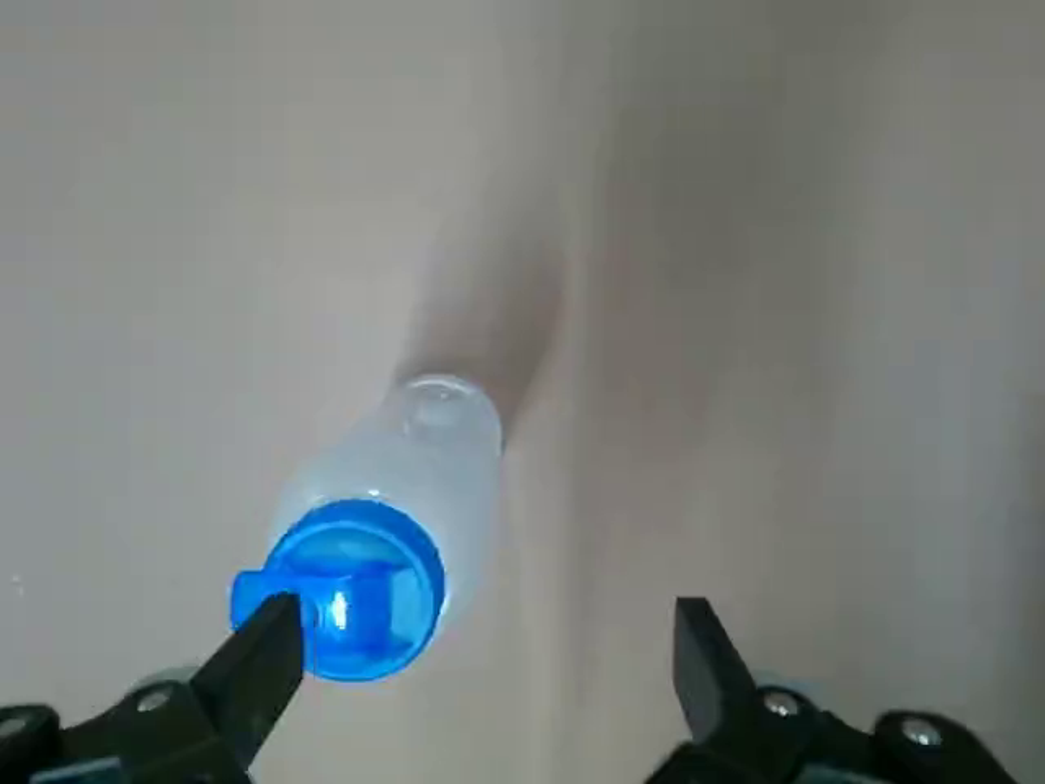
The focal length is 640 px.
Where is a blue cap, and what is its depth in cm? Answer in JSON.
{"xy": [361, 564], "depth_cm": 21.1}
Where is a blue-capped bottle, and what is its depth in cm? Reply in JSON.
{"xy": [386, 518], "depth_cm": 22.2}
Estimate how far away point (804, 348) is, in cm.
44.0
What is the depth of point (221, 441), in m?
0.440
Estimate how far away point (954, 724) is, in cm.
9.0
